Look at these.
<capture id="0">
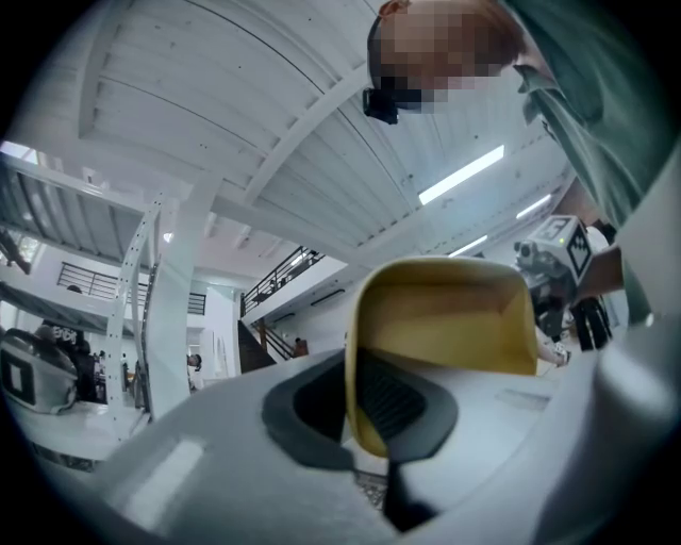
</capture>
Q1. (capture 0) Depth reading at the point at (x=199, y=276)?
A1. 16.6 feet

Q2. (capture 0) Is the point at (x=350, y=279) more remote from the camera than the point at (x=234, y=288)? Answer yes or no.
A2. no

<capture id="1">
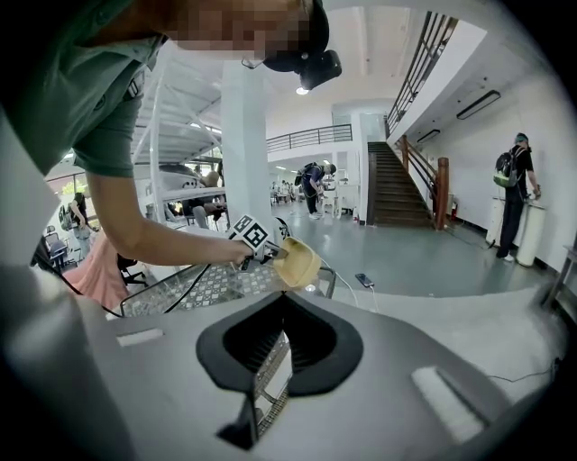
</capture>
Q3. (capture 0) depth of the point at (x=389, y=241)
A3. 8.8 feet

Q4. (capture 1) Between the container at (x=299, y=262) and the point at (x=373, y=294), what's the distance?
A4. 2.3 feet

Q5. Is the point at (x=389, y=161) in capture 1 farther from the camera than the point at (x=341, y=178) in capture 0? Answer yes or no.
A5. yes

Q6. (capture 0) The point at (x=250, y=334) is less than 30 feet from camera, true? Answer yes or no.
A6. yes

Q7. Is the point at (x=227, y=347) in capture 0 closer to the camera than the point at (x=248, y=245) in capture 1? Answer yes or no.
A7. no

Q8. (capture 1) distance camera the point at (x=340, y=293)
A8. 2.6 feet

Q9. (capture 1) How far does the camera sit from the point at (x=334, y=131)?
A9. 15.1 feet

